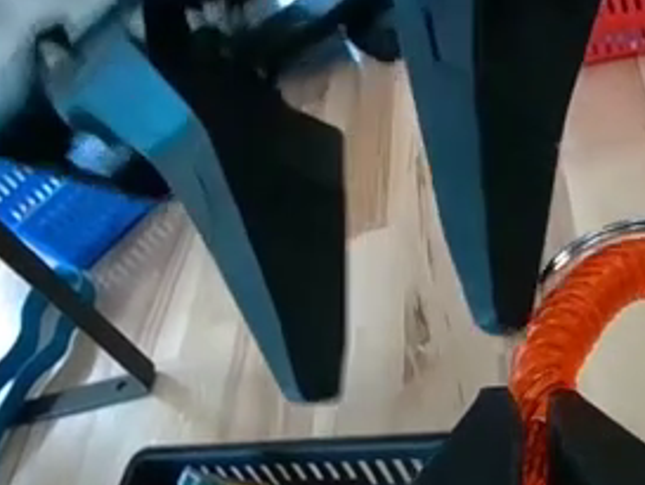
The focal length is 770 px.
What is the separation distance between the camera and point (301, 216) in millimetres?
158

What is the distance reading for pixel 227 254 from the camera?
14.6 cm

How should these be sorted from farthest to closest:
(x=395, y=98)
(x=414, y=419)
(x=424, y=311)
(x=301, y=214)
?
(x=395, y=98), (x=424, y=311), (x=414, y=419), (x=301, y=214)

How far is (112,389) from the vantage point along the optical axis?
43.2cm

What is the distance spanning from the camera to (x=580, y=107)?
0.41m

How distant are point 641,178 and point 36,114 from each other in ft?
0.91

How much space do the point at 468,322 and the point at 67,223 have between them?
276 millimetres

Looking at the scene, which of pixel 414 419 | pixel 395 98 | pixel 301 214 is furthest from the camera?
pixel 395 98

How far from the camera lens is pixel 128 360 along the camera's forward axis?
1.329ft

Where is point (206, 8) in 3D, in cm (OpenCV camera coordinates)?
(-2.3, -4.8, 16.8)

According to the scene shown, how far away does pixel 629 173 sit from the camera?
362 mm

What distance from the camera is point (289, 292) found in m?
0.14

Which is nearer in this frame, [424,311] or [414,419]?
[414,419]

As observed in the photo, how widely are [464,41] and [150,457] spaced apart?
9.29 inches

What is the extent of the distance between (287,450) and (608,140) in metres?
0.23

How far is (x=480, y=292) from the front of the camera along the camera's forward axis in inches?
4.38

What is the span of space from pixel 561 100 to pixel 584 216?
0.24 metres

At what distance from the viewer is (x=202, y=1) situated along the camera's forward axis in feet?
0.55

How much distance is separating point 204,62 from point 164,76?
0.01 m

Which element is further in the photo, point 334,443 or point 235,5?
point 334,443

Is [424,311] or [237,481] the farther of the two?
[424,311]

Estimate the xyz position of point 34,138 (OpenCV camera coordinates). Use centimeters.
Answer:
(-6.4, -2.3, 18.9)

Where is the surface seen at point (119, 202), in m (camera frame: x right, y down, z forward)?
(-0.126, -0.024, 0.520)
